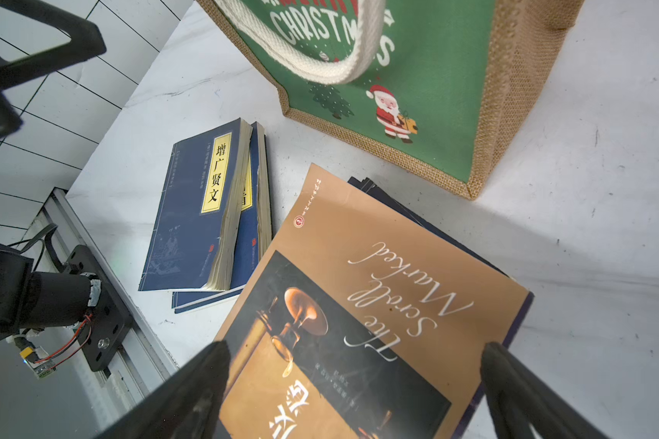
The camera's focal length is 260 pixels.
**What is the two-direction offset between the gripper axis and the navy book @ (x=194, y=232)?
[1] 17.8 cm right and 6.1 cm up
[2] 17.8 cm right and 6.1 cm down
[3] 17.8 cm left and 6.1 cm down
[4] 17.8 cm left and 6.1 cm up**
3

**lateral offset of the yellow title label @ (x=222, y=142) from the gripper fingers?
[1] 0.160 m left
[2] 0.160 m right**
1

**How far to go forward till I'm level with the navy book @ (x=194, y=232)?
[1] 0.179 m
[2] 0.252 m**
1

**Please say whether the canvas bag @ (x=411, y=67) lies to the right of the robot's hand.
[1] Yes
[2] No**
1

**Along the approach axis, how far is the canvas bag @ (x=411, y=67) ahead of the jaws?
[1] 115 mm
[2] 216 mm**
1

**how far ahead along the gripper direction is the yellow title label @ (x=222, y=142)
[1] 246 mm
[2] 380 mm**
1

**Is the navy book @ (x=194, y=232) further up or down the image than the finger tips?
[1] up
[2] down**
1

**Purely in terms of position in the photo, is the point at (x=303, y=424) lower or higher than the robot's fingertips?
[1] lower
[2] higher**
1

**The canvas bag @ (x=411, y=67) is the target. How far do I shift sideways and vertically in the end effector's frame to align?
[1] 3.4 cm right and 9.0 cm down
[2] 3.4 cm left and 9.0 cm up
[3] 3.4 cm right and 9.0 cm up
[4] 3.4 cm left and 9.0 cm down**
3

